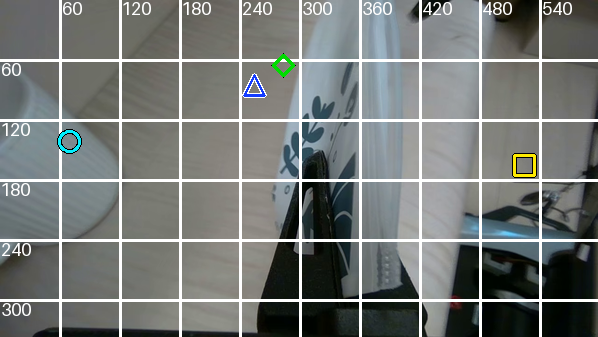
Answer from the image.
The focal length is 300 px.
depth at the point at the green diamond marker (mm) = 310
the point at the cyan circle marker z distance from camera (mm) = 206
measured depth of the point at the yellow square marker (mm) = 1100
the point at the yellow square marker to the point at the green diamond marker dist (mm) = 1157
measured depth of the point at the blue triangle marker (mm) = 299
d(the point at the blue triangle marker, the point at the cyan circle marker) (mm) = 160
